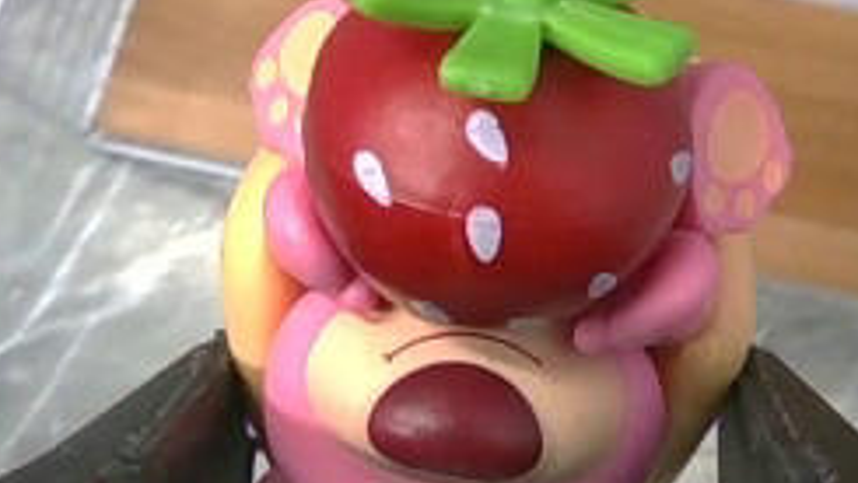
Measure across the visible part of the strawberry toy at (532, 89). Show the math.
True span ~ 3.3 cm
Opposite edges: (309, 89), (688, 89)
Span in the image = 688 - 309 = 379 px
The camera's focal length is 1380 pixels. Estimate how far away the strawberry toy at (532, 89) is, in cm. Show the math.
Depth = focal length * true span / span in the image = 1380 * 3.3 / 379 = 12.0 cm
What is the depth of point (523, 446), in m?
0.119
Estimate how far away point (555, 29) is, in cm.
11.4
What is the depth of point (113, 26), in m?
0.503
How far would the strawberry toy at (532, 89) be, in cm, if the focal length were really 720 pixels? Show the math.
Depth = focal length * true span / span in the image = 720 * 3.3 / 379 = 6.3 cm
